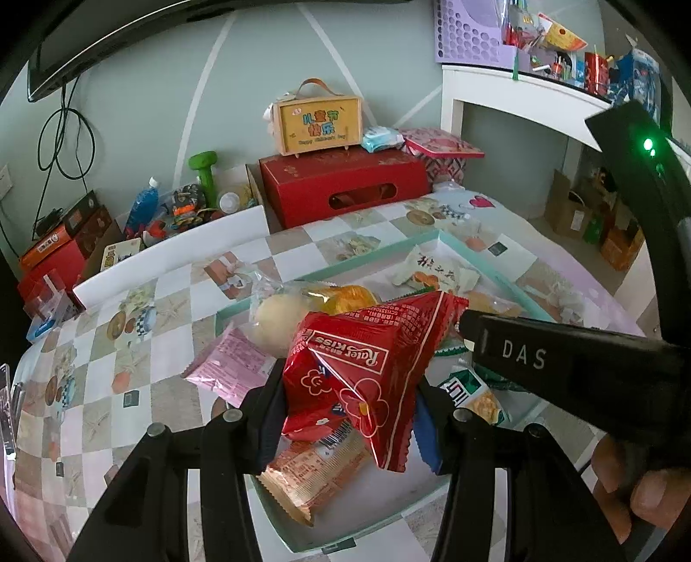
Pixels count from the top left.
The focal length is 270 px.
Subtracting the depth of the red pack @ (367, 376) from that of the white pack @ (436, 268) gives 7.9 inches.
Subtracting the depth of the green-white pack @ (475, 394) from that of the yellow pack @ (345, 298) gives 2.1 inches.
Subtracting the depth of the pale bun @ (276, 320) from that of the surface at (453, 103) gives 13.9 inches.
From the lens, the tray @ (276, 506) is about 5.5 inches away.
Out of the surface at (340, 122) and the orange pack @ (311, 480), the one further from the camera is the surface at (340, 122).
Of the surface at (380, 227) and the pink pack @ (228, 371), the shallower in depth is the pink pack @ (228, 371).
